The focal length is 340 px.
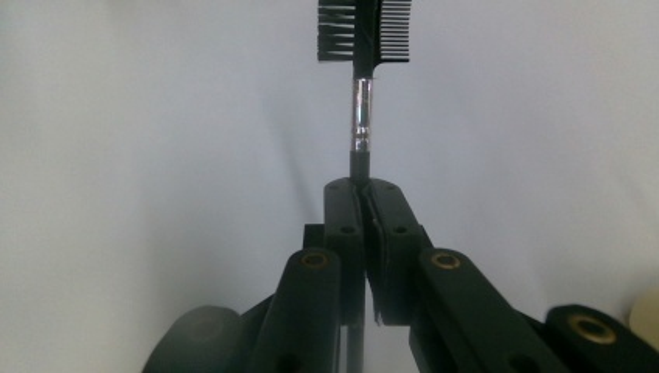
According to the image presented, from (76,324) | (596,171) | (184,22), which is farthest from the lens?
(184,22)

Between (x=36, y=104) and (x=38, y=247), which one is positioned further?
(x=36, y=104)

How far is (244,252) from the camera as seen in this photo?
176mm

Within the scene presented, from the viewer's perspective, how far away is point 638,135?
0.633 feet

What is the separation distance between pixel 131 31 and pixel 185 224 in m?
0.134

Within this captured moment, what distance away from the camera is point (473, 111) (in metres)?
0.198

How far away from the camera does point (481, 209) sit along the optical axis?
0.182 meters

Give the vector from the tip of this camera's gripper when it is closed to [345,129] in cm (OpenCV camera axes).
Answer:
(0.1, -3.9, 8.3)

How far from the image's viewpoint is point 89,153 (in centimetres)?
19.2

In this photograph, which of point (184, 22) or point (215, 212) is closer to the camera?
point (215, 212)

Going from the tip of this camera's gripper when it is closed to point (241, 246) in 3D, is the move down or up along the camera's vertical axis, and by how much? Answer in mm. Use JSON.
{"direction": "down", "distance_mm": 25}

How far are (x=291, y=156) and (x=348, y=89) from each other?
54 millimetres

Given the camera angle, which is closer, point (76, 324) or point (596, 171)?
point (76, 324)

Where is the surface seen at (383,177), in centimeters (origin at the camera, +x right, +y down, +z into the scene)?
(3.0, -0.4, 18.7)

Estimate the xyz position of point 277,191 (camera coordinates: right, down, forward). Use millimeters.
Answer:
(-28, 3, 185)

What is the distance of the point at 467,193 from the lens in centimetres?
18.4

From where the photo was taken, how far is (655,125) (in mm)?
195

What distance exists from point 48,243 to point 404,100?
211 millimetres

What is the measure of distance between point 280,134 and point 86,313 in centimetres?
13.5

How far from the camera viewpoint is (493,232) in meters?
0.178

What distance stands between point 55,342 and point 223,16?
20.5 cm

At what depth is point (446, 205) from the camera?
0.182m

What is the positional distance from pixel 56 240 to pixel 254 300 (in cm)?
11.1

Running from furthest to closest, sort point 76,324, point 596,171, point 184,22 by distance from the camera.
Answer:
point 184,22
point 596,171
point 76,324

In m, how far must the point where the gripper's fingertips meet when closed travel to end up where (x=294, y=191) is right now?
0.078

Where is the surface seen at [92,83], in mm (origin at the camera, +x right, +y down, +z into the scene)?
(-144, -62, 204)

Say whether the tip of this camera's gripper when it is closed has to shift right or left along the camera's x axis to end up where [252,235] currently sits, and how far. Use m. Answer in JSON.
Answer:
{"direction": "left", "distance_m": 0.049}
